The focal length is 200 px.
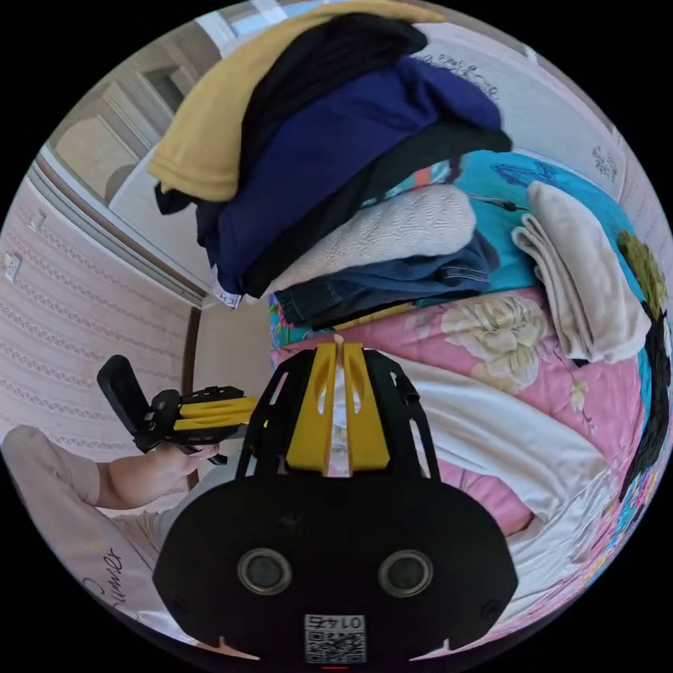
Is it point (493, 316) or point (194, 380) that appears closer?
point (493, 316)

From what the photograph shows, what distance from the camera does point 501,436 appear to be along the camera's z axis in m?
0.206

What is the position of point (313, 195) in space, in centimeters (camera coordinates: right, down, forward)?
(-1.7, -12.3, 13.8)

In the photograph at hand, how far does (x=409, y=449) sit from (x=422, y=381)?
0.220 metres

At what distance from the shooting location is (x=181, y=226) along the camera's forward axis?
780 millimetres

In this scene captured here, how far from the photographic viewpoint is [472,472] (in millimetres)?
201

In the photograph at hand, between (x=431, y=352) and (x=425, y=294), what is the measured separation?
90mm

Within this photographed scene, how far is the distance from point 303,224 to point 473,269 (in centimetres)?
23.5

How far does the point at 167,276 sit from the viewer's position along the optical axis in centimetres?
110.6

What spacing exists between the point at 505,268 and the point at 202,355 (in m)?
1.676

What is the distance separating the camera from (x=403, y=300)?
31.4 cm

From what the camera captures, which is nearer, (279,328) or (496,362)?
(496,362)

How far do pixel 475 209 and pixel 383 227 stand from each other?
0.333 meters

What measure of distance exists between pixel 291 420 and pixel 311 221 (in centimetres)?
16.9

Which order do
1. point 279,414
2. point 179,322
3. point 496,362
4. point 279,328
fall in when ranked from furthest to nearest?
point 179,322 → point 279,328 → point 496,362 → point 279,414

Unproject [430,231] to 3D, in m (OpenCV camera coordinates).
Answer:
(0.116, -0.134, 0.198)

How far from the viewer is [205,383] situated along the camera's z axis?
3.989 feet

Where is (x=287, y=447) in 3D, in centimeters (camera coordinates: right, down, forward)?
(-1.6, 3.7, 6.3)

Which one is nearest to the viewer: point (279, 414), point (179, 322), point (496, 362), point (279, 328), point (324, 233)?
point (279, 414)

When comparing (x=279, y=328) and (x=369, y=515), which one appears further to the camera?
(x=279, y=328)

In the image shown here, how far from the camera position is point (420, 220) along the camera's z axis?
7.62 inches

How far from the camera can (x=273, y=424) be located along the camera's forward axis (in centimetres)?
7.1

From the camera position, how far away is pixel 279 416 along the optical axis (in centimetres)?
7.4
